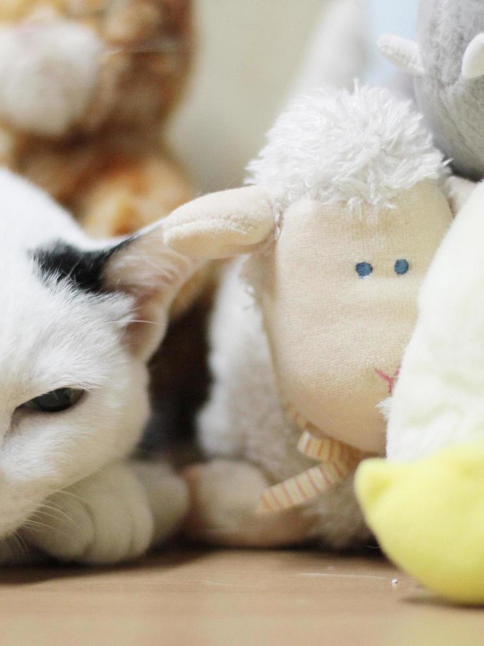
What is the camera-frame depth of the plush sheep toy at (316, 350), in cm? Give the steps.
Edges: (362, 87), (233, 546)
Physical size parallel to the image plane ≈ 13.3 cm
Size in the image = √((362 − 233)² + (546 − 87)²) = 477 px
Focal length ≈ 1670 px
Distance = focal length × physical size / size in the image = 1670 × 13.3 / 477 = 46.6 cm
